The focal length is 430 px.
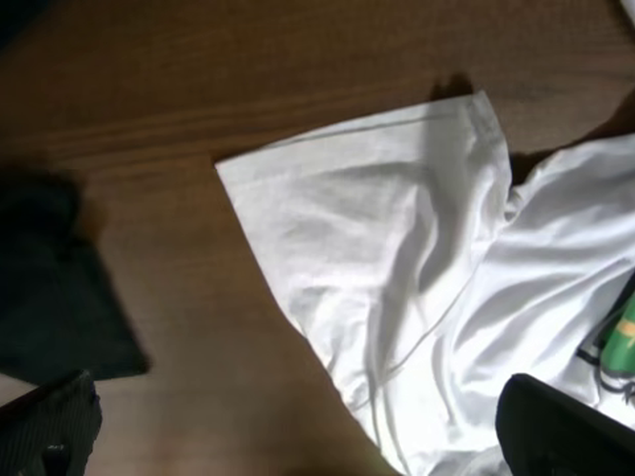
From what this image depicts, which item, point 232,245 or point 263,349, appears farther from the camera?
point 263,349

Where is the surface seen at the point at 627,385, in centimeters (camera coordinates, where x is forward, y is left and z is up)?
(27.8, -19.5, -9.3)

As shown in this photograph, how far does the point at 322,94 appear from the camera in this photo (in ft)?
0.819

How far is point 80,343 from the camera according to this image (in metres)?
0.334

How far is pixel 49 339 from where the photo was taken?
1.098 feet

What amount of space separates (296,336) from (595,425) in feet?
0.848

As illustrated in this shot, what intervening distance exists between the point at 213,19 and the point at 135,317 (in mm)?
217

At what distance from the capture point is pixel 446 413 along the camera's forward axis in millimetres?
314

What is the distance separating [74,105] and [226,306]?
6.54 inches

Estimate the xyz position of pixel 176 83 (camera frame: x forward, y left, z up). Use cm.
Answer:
(25.2, 8.4, 9.2)

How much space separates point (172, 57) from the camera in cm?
24.6

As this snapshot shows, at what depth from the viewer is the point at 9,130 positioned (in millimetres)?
268

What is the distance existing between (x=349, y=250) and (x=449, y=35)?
0.139 meters

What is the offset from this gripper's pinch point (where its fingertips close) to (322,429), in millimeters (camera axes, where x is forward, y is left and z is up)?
(258, -8, -123)

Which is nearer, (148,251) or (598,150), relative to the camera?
(598,150)

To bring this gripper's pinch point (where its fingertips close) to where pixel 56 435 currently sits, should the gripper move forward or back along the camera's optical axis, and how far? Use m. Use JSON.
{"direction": "back", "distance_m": 0.018}

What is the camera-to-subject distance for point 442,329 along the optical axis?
29.7cm

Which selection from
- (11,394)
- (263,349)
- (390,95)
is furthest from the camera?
(11,394)

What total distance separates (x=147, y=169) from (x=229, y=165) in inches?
2.16

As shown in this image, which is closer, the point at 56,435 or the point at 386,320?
the point at 56,435

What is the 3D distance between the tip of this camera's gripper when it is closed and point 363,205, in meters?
0.190

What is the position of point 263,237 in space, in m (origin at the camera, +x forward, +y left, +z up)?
(0.287, 0.036, 0.000)

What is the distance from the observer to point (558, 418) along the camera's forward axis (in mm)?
76

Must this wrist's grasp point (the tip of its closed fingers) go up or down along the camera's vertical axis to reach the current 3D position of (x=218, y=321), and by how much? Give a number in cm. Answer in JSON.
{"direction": "down", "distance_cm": 2.8}

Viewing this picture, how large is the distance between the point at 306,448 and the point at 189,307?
0.529ft

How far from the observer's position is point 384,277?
0.962 ft

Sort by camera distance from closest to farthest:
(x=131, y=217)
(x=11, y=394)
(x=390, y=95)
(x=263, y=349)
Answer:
(x=390, y=95) → (x=131, y=217) → (x=263, y=349) → (x=11, y=394)
